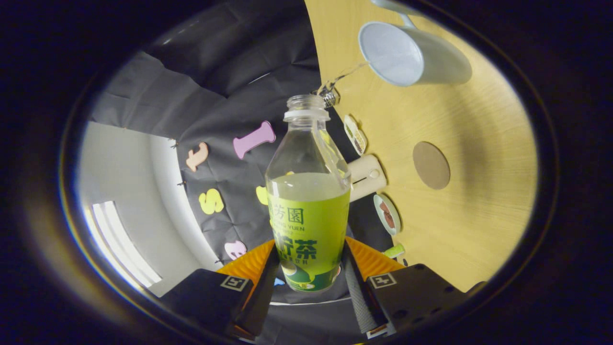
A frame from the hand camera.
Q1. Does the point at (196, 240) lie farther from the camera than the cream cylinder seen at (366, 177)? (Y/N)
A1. Y

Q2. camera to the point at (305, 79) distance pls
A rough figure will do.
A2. 78 centimeters

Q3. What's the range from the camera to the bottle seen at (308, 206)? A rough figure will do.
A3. 9 centimeters

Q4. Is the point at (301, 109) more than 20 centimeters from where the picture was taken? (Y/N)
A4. N

